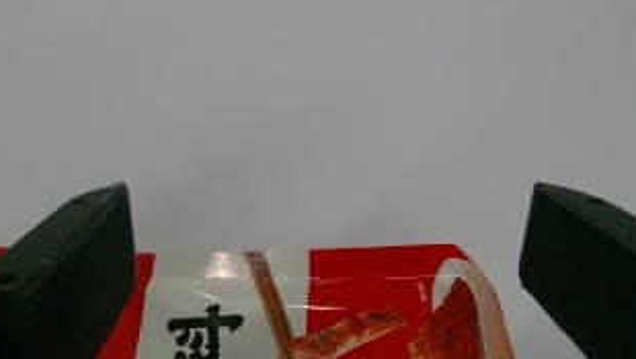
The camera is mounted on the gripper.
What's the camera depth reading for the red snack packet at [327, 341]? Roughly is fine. 13 centimetres
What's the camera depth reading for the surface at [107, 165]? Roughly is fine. 20 centimetres
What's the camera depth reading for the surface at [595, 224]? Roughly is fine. 8 centimetres
